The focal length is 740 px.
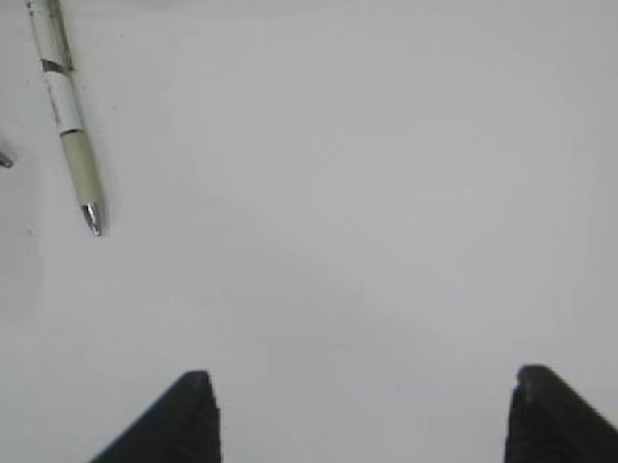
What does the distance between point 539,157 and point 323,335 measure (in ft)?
0.519

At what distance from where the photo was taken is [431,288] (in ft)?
1.323

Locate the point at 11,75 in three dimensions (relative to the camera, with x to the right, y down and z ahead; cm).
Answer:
(-15.6, -8.2, 41.2)

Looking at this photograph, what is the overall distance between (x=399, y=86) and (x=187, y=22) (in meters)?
0.122

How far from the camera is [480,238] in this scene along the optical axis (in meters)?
0.408

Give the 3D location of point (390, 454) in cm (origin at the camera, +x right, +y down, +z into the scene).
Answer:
(4.3, 11.7, 39.0)

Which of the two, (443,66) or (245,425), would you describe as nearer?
(245,425)

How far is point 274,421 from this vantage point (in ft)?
1.282

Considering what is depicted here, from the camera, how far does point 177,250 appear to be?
40.2 cm

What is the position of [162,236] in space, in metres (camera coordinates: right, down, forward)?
(-0.077, 0.003, 0.402)

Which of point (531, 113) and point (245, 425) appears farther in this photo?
point (531, 113)

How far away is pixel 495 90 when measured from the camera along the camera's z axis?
16.57 inches

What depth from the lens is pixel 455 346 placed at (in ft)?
1.310

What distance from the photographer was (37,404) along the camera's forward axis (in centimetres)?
38.8

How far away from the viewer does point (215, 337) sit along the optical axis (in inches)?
15.58

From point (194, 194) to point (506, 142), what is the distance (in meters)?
0.176

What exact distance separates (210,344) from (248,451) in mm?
58

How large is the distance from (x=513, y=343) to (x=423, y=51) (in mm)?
172

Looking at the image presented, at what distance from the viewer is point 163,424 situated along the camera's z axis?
3.90 inches

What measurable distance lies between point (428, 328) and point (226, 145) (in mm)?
148
